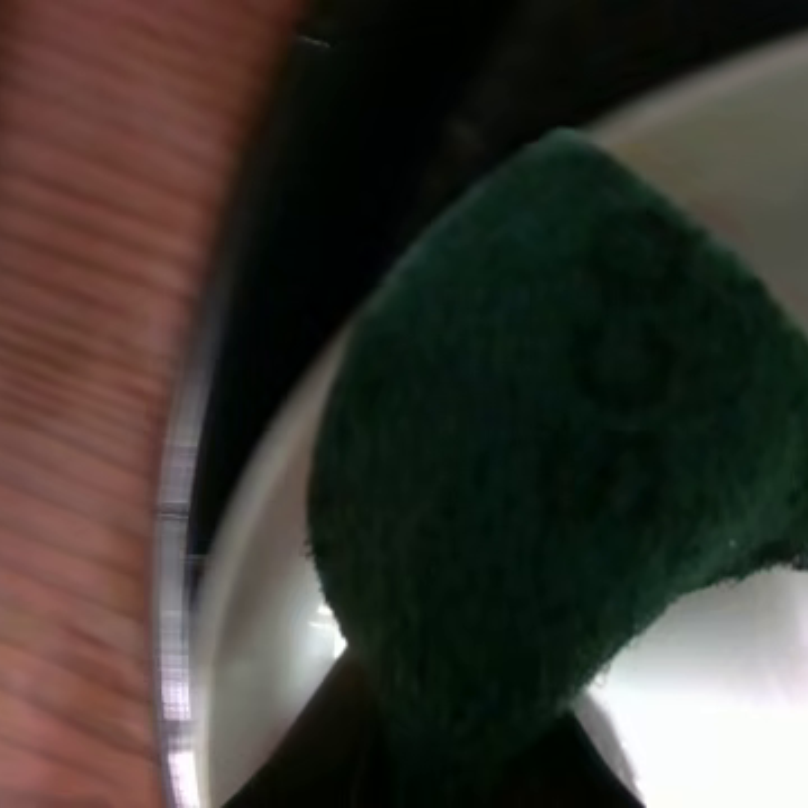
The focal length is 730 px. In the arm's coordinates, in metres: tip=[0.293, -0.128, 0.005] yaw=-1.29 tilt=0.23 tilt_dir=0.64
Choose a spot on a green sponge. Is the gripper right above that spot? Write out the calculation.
Green sponge: at (589, 456)
Where the gripper would land: (429, 663)
Offset right in the picture ≈ 0.016 m
Offset up in the picture ≈ 0.035 m
Picture right, in the arm's axes = (cos(yaw), sin(yaw)) = (cos(-1.29), sin(-1.29)) = (0.277, -0.961)
Picture up, in the arm's axes = (-sin(yaw), cos(yaw)) = (0.961, 0.277)
Move = offset right * picture right + offset up * picture up = 0.016 * (0.277, -0.961) + 0.035 * (0.961, 0.277) = (0.038, -0.006) m
Goal = tip + move = (0.293, -0.128) + (0.038, -0.006) = (0.331, -0.134) m
Length of the move = sqrt(0.038^2 + (-0.006)^2) = 0.038 m
Lined up (within 0.02 m)? 0.038 >= 0.02, so no
